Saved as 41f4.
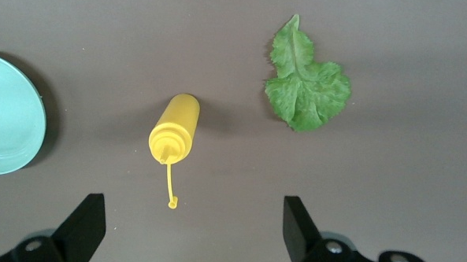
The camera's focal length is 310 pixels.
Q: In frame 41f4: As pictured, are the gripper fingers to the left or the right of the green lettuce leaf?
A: Left.
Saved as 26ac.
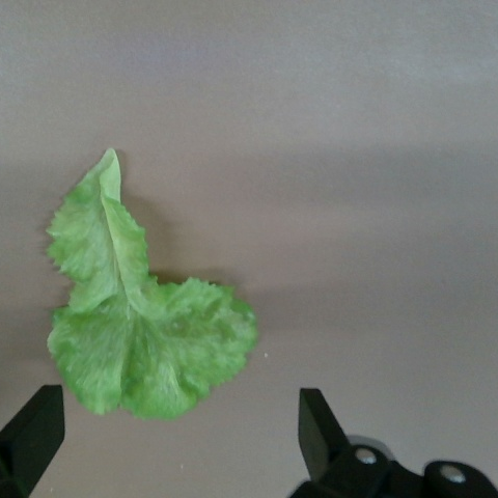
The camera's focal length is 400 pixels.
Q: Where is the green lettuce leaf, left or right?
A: Left.
